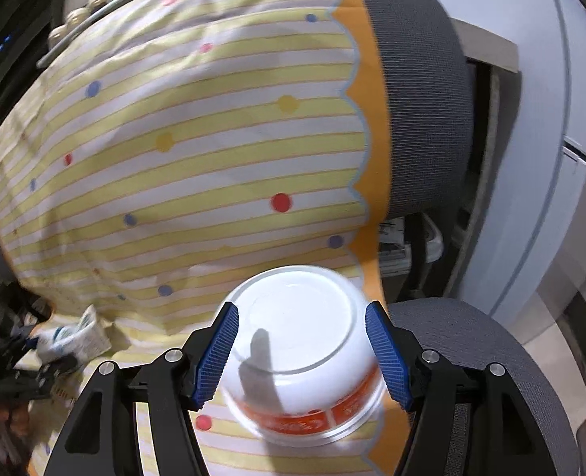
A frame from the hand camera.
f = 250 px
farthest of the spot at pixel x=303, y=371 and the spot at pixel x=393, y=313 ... The spot at pixel x=393, y=313
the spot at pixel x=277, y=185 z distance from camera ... 174mm
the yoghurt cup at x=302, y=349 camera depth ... 123mm
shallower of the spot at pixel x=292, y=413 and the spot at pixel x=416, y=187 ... The spot at pixel x=292, y=413
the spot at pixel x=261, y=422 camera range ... 129mm
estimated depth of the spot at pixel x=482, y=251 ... 401mm
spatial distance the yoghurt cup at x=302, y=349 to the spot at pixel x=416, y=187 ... 154mm
